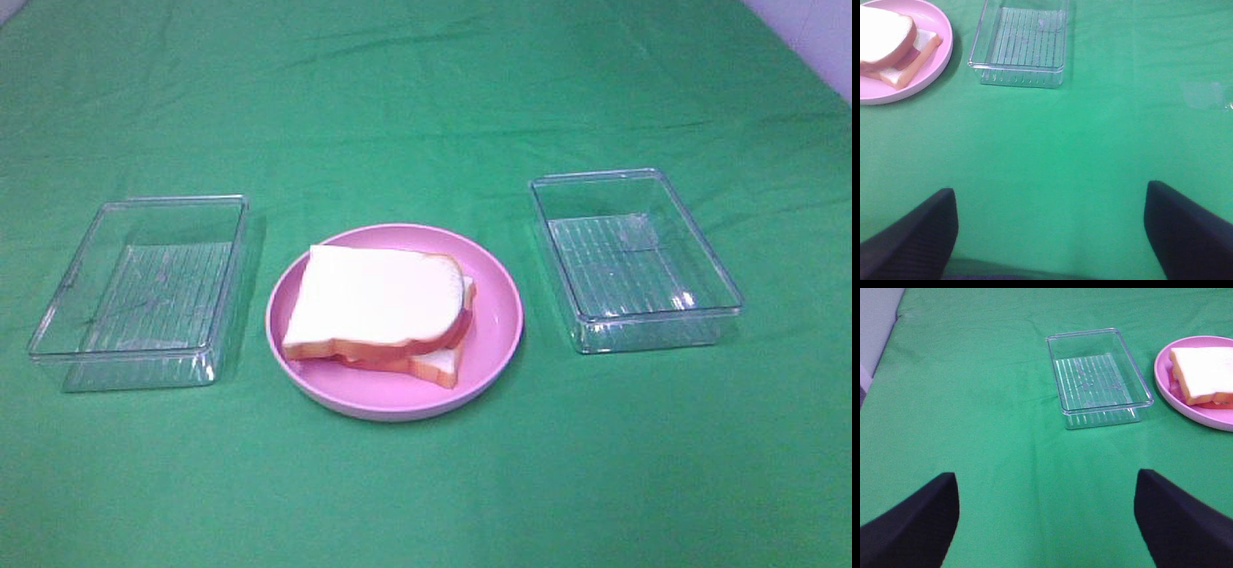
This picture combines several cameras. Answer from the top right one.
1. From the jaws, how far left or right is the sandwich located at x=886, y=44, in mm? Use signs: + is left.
+212
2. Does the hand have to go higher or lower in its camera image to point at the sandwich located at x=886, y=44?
up
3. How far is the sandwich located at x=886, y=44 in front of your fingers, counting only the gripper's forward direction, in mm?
322
